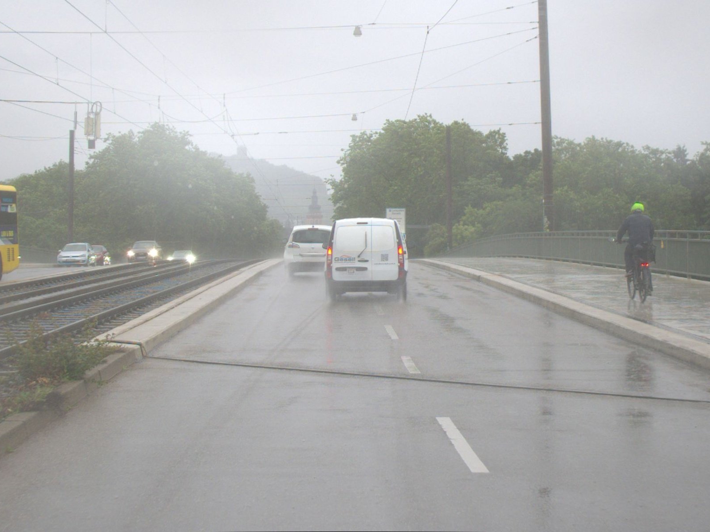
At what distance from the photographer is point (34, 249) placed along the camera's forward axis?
50.0m

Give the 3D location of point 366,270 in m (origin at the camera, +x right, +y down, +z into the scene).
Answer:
(0.24, 0.10, 31.44)

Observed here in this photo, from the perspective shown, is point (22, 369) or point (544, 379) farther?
point (544, 379)

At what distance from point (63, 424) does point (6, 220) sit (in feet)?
114

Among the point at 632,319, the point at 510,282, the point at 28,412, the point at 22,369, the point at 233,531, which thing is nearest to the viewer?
the point at 233,531

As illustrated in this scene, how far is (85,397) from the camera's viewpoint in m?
13.6

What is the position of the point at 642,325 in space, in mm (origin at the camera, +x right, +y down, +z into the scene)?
(4321, 885, 22862)

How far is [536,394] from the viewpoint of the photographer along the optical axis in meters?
15.3

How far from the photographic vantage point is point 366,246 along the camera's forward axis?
3148 cm

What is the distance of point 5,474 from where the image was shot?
32.5 ft

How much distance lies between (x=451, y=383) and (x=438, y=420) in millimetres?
3005

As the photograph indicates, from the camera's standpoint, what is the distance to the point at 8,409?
1242 centimetres

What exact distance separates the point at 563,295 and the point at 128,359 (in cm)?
1646

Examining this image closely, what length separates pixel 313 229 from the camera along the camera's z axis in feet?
152

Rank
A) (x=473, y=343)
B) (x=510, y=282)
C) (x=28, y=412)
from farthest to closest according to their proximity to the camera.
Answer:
1. (x=510, y=282)
2. (x=473, y=343)
3. (x=28, y=412)

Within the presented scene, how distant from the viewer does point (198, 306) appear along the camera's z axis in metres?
28.9

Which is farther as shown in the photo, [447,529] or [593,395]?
[593,395]

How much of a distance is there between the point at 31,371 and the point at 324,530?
676cm

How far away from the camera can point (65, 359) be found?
1437 cm

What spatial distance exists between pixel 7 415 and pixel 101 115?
5518 cm

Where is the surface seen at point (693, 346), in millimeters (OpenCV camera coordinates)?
(4289, 1008, 19284)

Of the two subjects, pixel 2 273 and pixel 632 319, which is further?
pixel 2 273

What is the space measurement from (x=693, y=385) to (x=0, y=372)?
7291 millimetres
